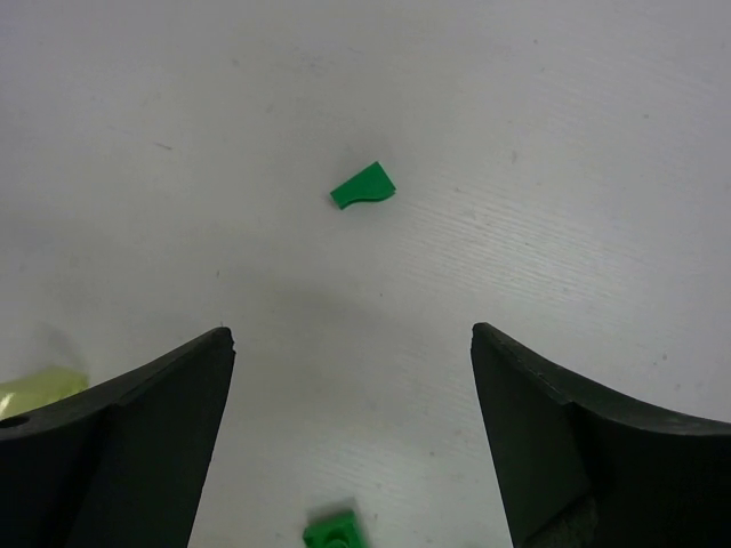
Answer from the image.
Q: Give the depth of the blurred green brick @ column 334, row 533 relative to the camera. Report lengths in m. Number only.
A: 0.259
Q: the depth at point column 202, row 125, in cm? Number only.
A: 26.4
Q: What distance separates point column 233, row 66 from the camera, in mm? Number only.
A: 262
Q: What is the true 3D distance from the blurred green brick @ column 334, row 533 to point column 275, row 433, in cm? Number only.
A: 6.6
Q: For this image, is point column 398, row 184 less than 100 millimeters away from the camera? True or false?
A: False.
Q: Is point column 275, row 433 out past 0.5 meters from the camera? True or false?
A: False.
